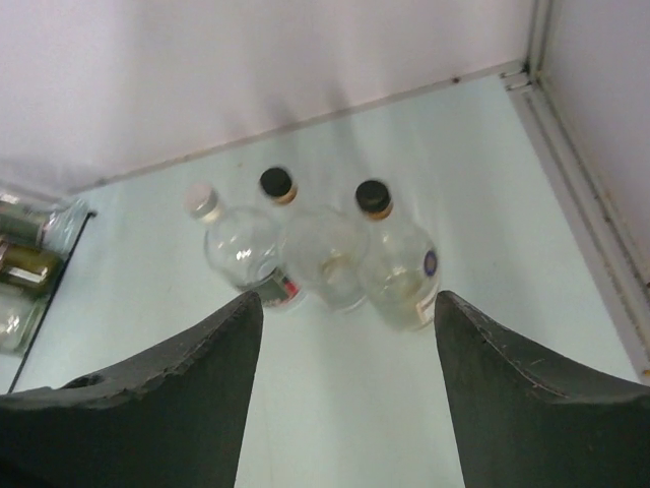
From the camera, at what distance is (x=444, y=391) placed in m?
0.505

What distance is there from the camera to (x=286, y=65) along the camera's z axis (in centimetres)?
68.0

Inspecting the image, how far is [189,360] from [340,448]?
1.562 feet

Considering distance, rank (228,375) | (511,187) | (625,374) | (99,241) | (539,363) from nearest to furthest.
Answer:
(539,363), (228,375), (625,374), (511,187), (99,241)

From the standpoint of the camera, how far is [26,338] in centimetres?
68.0

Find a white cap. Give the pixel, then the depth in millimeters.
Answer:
(202,199), 433 millimeters

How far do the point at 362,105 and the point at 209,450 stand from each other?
727 millimetres

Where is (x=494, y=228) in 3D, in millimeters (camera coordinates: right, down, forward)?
(229, -21, 579)

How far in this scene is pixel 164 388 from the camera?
0.075 metres

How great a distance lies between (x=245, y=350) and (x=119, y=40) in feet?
2.093

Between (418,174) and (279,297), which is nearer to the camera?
(279,297)

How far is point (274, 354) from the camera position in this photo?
0.587 metres

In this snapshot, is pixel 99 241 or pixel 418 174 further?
pixel 99 241

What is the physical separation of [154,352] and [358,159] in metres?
0.630

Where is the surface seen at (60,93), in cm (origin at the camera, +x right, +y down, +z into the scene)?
(-40.3, -23.0, 68.3)

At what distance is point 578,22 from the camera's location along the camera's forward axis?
1.807 feet

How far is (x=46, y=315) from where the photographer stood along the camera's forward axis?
726 mm

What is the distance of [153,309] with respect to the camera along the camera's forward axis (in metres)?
0.673
